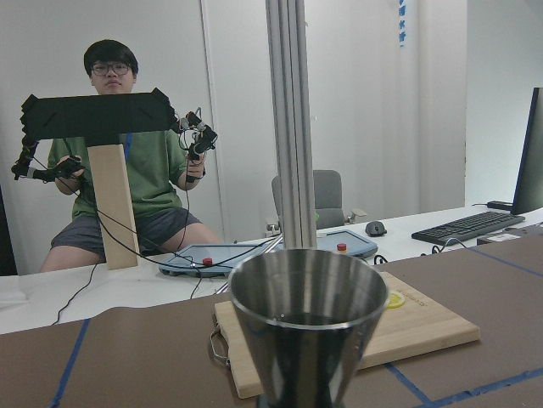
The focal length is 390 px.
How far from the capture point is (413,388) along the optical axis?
44.4 cm

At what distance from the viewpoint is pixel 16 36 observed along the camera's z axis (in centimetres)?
218.8

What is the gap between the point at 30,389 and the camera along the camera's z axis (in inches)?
19.77

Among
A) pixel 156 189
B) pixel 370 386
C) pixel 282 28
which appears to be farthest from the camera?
pixel 156 189

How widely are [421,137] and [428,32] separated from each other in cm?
64.3

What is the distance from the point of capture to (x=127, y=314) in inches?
27.43

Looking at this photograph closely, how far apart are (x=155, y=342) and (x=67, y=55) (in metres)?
2.24

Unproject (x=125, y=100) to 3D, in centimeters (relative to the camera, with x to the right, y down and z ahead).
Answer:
(-44.7, -32.1, 120.2)

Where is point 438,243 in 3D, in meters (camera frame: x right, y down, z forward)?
(0.524, 0.117, 1.244)

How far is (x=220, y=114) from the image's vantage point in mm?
2584

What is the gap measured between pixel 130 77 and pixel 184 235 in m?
0.68

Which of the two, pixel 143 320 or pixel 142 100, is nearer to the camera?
pixel 143 320

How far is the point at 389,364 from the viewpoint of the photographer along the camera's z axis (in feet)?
1.61

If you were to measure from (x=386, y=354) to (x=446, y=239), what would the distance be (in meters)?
0.85

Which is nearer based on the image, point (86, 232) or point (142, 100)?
point (142, 100)

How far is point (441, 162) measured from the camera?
249.7 cm

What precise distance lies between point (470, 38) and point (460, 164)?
71.4 cm

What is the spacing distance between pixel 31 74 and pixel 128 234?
156.9 centimetres

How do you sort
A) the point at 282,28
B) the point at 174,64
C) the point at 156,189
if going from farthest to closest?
1. the point at 174,64
2. the point at 156,189
3. the point at 282,28

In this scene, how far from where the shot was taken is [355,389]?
1.482 ft

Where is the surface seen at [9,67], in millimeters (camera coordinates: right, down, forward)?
(-1468, -776, 2196)

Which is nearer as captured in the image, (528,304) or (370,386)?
(370,386)

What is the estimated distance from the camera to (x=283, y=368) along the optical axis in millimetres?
173
